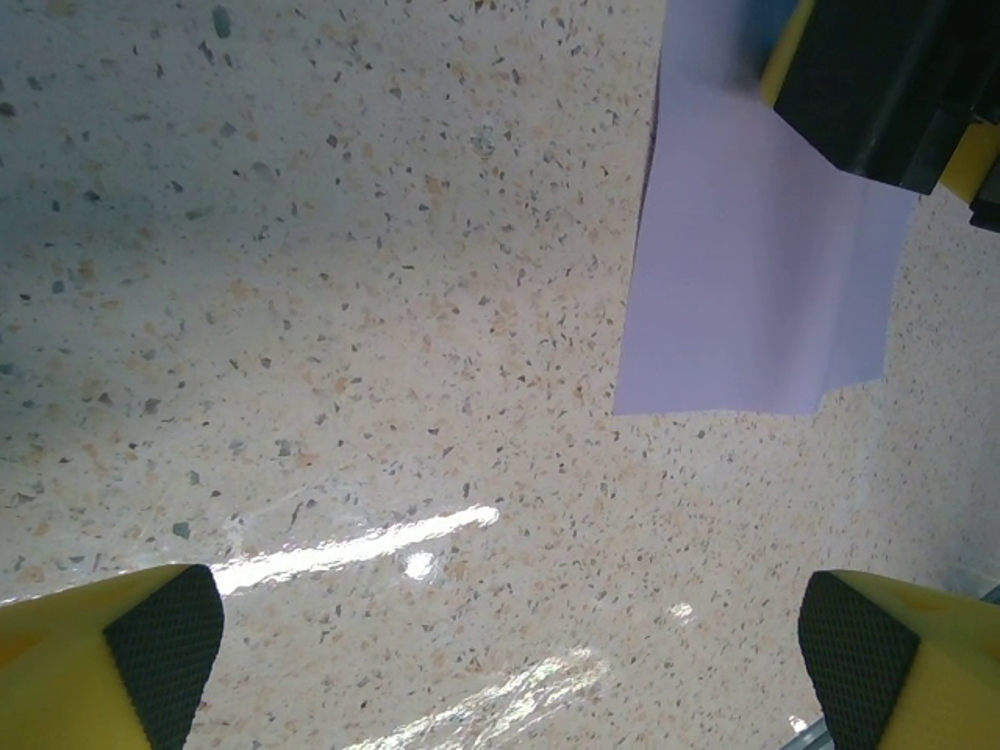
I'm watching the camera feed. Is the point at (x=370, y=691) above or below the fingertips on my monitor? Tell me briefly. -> The point at (x=370, y=691) appears below the fingertips in the photo.
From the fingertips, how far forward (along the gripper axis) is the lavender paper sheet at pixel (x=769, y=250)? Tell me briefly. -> Close to 16.6 centimeters.
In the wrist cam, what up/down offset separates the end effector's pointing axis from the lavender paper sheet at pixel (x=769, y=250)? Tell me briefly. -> Target offset 0.9 centimeters up.
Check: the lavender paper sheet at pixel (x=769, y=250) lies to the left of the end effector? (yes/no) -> no
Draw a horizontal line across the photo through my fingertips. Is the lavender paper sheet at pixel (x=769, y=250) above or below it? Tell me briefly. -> The lavender paper sheet at pixel (x=769, y=250) appears above the fingertips in the photo.
